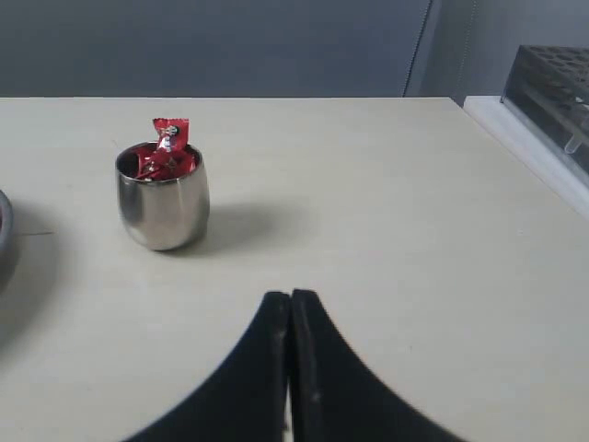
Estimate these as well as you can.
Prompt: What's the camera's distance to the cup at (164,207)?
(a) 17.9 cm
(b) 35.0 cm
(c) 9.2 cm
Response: b

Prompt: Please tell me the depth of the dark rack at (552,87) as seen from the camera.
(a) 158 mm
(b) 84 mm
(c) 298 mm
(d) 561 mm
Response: d

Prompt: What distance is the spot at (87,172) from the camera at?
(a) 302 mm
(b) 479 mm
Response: b

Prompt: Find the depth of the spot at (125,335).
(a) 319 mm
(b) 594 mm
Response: a

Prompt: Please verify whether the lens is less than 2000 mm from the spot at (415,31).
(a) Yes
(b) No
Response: a

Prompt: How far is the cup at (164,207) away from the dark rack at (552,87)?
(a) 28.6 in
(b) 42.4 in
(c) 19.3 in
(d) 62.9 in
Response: c

